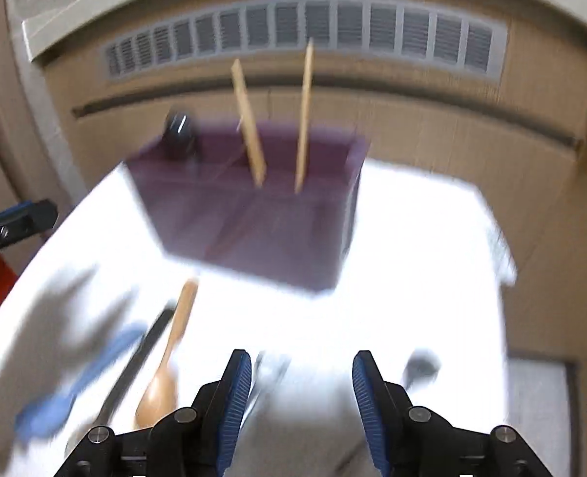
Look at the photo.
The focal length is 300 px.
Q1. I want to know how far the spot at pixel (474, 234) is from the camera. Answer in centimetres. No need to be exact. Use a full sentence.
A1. The camera sees the spot at pixel (474, 234) at a depth of 29cm.

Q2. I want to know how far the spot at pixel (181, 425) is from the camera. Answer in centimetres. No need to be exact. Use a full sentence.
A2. The camera sees the spot at pixel (181, 425) at a depth of 7cm.

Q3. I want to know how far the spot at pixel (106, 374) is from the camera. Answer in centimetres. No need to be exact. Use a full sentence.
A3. The camera sees the spot at pixel (106, 374) at a depth of 19cm.

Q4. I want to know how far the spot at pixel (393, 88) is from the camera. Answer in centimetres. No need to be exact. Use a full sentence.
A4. The camera sees the spot at pixel (393, 88) at a depth of 33cm.

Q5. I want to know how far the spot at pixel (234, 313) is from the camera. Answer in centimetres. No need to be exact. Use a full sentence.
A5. The camera sees the spot at pixel (234, 313) at a depth of 23cm.

